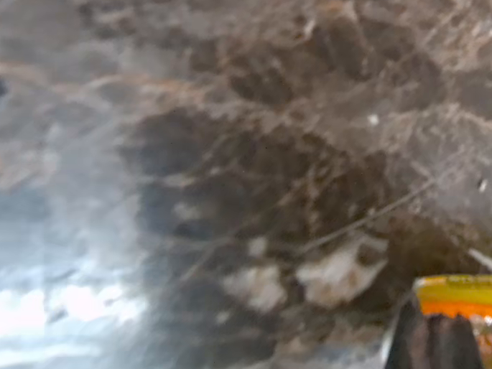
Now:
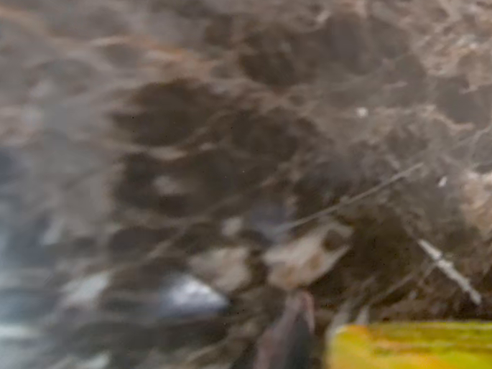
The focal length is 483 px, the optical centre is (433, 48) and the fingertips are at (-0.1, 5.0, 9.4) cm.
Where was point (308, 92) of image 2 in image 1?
[309, 106]
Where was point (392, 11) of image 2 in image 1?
[386, 9]
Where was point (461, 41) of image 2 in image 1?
[476, 29]
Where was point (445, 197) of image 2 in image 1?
[491, 201]
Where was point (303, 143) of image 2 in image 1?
[315, 159]
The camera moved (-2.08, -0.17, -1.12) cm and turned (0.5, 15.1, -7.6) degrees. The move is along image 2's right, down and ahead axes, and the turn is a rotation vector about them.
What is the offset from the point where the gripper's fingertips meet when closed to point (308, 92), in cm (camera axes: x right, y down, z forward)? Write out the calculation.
Match in image 1: (309, 106)
Lens distortion: small
Corrected for the turn = (309, 106) rotated by (-0.5, -15.1, 7.6) degrees = (152, 89)
Parallax in x = 152 - 308 = -156 px
Pixels from centre = 152 - 433 = -281 px
Depth = (focal length · move right - pixels from centre · move ahead) / parallax = (483 · (-2.08) - (-281) · (-1.12)) / (-156) = (-1004.64 - 314.72) / (-156) = -1319.36 / (-156) = 8.5 cm
Right of the camera = (x - centre x) · depth / focal length = (308 - 433) · 8.5 / 483 = -2.2 cm
Down from the camera = (y - centre y) · depth / focal length = (92 - 48) · 8.5 / 483 = 0.8 cm
Offset = (right, down, depth) - fingertips = (-2.2, 0.8, 8.5) - (-0.1, 5.0, 9.4) = (-2.1, -4.2, -0.9) cm
Between the fingers? no
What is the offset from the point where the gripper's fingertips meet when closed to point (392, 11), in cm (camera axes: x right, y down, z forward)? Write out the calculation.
Match in image 1: (386, 9)
Lens distortion: small
Corrected for the turn = (386, 9) rotated by (-0.5, -15.1, 7.6) degrees = (257, -4)
Parallax in x = 257 - 392 = -135 px
Pixels from centre = 257 - 433 = -176 px
Depth = (focal length · move right - pixels from centre · move ahead) / parallax = (483 · (-2.08) - (-176) · (-1.12)) / (-135) = (-1004.64 - 197.12) / (-135) = -1201.76 / (-135) = 8.9 cm
Right of the camera = (x - centre x) · depth / focal length = (392 - 433) · 8.9 / 483 = -0.8 cm
Down from the camera = (y - centre y) · depth / focal length = (11 - 48) · 8.9 / 483 = -0.7 cm
Offset = (right, down, depth) - fingertips = (-0.8, -0.7, 8.9) - (-0.1, 5.0, 9.4) = (-0.7, -5.7, -0.5) cm
Between the fingers? no
